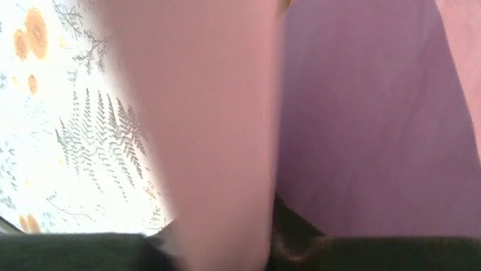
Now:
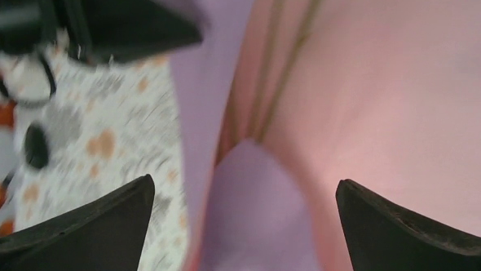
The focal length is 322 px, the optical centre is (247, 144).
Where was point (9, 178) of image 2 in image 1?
out of view
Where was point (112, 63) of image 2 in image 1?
out of view
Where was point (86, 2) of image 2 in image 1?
out of view
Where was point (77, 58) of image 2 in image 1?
moved
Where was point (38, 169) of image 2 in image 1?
out of view
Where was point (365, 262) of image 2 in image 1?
on the gripper
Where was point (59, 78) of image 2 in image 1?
out of view
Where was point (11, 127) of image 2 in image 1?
out of view
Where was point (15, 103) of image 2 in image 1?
out of view
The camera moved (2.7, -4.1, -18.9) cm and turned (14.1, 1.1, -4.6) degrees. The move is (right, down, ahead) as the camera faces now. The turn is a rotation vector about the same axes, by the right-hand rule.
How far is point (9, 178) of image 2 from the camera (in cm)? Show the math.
Same point in image 1: out of view, so can't triangulate
Depth by eye: about 75.4 cm
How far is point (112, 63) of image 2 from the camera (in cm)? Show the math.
Same point in image 1: out of view, so can't triangulate
Depth by eye: about 25.4 cm
